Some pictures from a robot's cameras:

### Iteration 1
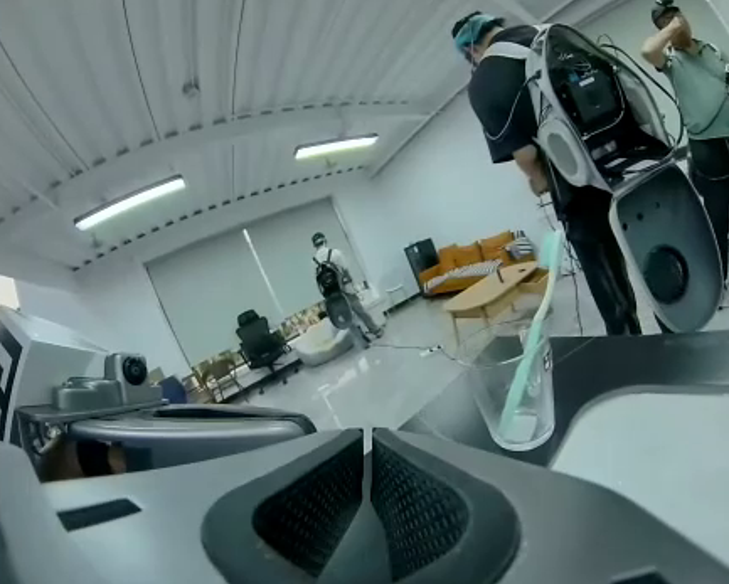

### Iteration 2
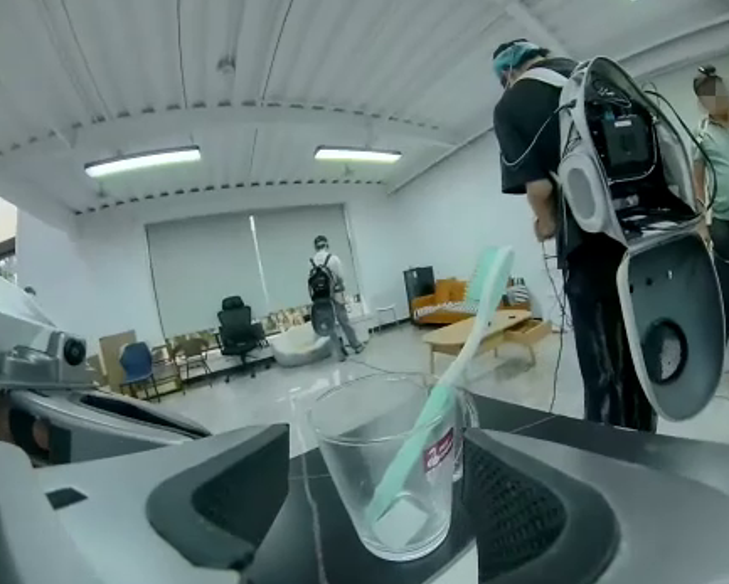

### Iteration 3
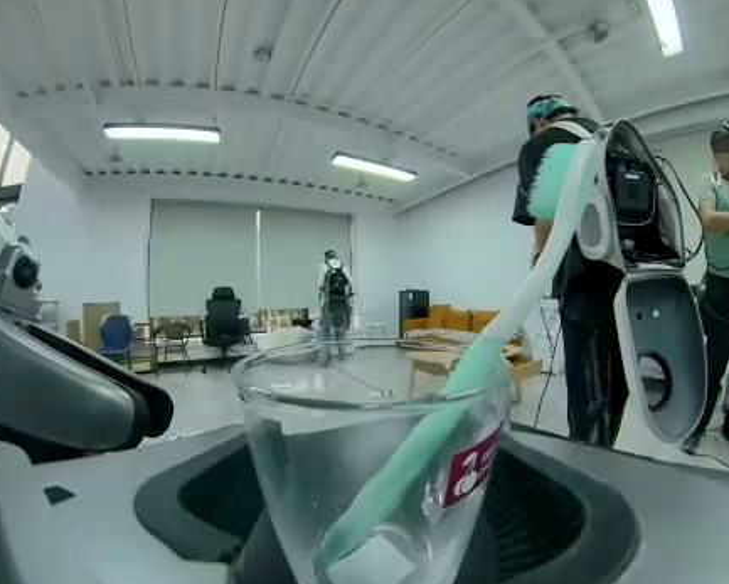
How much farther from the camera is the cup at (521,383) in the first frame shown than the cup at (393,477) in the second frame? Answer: 7cm
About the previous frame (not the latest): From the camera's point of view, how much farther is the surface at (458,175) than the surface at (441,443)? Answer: 352cm
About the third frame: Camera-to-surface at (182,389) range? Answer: 230cm
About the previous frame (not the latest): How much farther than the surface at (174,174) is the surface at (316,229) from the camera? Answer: 179cm
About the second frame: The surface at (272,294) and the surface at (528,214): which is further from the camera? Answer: the surface at (272,294)
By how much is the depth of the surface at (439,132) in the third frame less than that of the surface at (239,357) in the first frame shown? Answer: 85cm
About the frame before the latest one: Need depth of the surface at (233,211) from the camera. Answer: 384cm
